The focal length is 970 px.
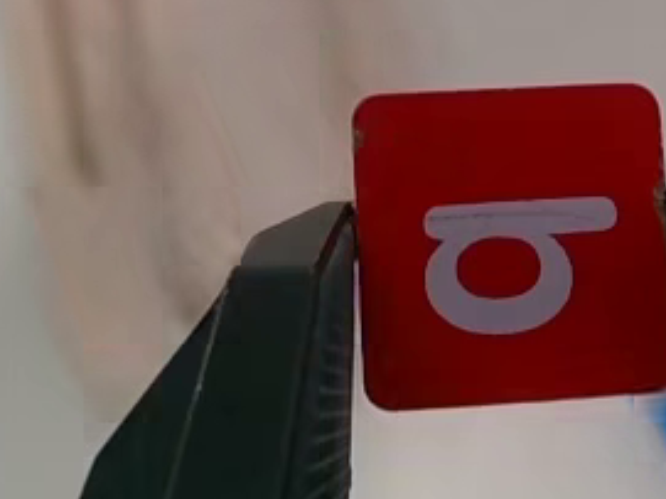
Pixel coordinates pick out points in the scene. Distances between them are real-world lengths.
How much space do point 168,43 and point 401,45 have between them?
0.120 feet

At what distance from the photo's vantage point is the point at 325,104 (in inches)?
5.98

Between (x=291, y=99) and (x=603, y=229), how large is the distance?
69 mm

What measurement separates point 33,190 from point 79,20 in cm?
2.7

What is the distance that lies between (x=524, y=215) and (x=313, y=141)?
2.38 inches

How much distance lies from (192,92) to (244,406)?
9.3cm

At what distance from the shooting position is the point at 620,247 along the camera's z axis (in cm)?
9.6

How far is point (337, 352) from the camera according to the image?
82mm

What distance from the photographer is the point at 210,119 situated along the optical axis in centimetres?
15.2

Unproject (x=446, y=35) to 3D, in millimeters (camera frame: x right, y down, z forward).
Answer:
(18, -35, 154)

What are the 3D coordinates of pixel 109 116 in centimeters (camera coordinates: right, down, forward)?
(-3.4, -2.1, 15.2)

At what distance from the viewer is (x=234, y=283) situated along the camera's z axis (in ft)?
0.259

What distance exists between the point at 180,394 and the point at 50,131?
3.62 inches

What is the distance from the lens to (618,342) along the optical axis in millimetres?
96

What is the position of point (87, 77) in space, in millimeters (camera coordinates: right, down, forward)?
(-38, -27, 153)

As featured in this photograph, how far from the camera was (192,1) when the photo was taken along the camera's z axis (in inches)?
6.11

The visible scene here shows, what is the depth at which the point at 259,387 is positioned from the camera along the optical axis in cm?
6.9

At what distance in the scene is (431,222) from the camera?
0.098m
